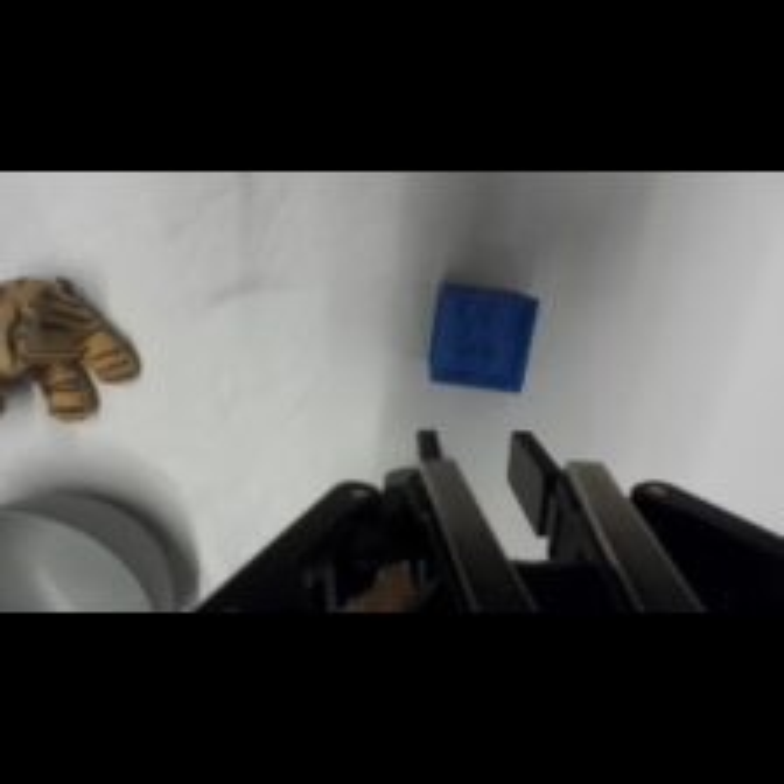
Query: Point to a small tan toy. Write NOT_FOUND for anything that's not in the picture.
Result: (61, 348)
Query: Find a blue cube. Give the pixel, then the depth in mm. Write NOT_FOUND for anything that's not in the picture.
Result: (484, 337), 246 mm
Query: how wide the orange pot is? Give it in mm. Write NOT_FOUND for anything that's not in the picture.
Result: NOT_FOUND
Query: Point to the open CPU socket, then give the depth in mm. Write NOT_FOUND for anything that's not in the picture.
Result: NOT_FOUND
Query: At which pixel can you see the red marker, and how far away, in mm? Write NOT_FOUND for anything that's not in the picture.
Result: NOT_FOUND
